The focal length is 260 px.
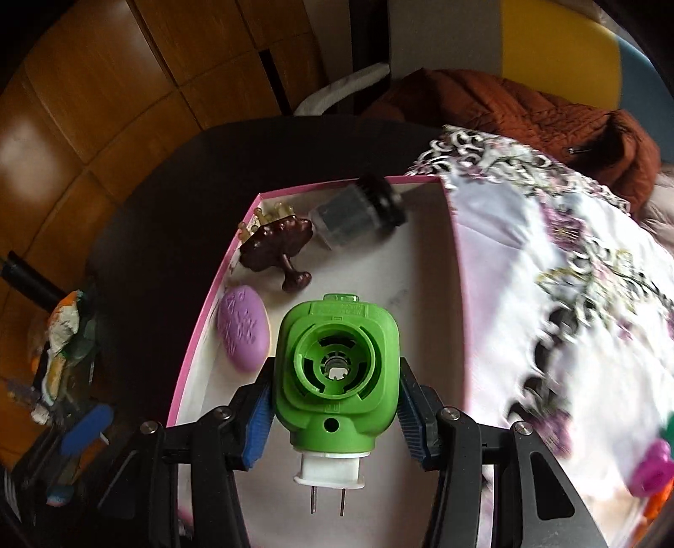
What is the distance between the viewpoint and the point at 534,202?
0.20m

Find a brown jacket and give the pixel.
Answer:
[527, 106]

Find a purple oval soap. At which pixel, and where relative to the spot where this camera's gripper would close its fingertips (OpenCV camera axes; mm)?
(244, 333), offset (-63, -10, 38)

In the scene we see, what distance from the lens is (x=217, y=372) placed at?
18.7 cm

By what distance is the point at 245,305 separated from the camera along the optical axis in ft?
0.60

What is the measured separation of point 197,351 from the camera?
0.587 feet

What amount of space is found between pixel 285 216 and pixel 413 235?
0.345ft

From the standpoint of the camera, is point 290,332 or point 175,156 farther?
point 175,156

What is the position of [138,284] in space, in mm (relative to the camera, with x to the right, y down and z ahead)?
(-270, -14, 279)

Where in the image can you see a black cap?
[381,201]

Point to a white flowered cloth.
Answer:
(569,274)

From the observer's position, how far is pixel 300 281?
192 millimetres

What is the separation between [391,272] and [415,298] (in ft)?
0.09

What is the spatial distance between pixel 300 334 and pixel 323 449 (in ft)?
0.14

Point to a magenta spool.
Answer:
(653, 468)

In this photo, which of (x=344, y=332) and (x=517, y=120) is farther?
(x=517, y=120)

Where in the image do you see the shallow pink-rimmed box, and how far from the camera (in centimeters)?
[455, 261], 15.6 centimeters

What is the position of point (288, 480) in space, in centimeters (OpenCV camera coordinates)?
(-3.1, 12.1, 13.5)

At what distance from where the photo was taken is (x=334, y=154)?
1.003 ft

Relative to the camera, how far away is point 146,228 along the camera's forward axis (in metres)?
0.35

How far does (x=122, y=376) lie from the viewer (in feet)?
0.70

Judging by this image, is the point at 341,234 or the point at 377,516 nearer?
the point at 377,516
